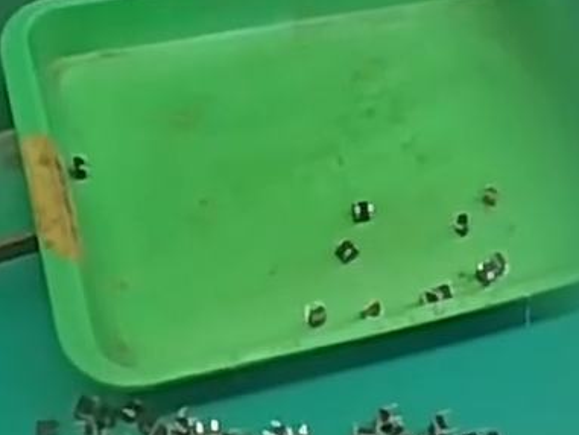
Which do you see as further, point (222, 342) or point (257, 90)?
point (257, 90)

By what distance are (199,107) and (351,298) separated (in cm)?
9.8

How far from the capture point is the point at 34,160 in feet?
1.174

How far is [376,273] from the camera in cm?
36.4

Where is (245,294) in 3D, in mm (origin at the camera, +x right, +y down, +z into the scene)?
(-15, 26, 360)

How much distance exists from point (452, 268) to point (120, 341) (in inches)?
4.51

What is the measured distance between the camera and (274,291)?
36.0cm

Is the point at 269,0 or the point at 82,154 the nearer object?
the point at 82,154

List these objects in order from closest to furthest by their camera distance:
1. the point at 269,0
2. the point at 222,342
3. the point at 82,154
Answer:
the point at 222,342 → the point at 82,154 → the point at 269,0

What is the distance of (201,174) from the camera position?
386 mm

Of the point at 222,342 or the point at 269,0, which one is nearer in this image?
the point at 222,342

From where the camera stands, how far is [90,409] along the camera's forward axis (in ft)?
1.077

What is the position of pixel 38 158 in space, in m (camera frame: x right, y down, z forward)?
(-0.083, -0.019, 0.359)

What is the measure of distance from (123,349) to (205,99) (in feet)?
0.354

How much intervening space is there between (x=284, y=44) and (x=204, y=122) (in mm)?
47

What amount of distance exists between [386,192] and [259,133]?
0.173 ft

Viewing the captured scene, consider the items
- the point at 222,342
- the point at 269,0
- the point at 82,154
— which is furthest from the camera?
the point at 269,0

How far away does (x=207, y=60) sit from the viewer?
0.415 meters

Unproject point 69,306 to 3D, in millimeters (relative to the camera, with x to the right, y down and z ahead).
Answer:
(-68, 27, 329)

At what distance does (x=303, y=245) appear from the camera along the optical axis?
370 millimetres

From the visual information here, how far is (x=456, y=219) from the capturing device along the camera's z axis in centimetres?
37.4

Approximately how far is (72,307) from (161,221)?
0.186 feet

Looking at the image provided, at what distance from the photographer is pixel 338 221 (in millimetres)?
376
